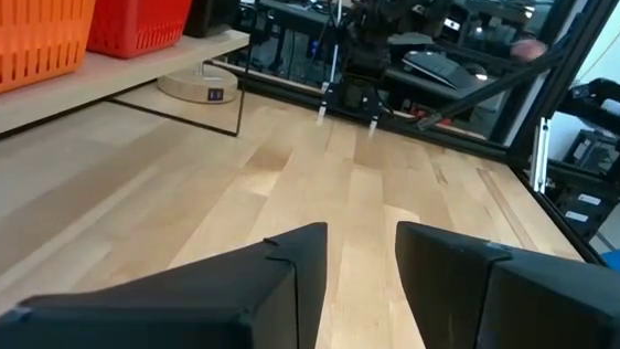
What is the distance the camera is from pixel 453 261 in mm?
71

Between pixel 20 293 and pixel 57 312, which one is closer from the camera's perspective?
pixel 57 312

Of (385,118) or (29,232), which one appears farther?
(385,118)

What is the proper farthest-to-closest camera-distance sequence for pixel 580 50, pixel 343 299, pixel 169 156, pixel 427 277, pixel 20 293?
pixel 580 50 > pixel 169 156 > pixel 343 299 > pixel 20 293 > pixel 427 277

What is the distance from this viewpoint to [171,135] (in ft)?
1.610

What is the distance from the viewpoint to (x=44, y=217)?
1.017ft

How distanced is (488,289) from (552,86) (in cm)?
70.7

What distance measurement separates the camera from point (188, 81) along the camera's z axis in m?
0.594

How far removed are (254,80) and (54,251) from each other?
0.531m

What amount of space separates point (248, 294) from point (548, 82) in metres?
0.741

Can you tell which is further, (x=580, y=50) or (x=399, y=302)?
(x=580, y=50)

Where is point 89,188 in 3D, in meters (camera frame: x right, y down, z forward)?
(-0.214, 0.014, 0.356)

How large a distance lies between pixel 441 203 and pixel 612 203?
1.418 feet

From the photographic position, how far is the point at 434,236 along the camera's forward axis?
81 mm

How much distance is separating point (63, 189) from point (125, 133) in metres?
0.133

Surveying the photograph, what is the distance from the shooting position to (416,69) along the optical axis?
0.938m

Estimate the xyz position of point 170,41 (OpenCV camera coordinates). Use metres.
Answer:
(-0.121, -0.116, 0.318)

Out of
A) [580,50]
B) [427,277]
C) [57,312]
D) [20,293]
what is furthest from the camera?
[580,50]

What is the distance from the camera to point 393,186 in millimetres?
527

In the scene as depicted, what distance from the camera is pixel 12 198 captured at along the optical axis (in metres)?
0.320

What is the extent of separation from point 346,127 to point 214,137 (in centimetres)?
27.3

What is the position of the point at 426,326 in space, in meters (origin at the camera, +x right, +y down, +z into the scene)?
(0.028, 0.037, 0.084)

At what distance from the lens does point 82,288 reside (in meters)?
0.264
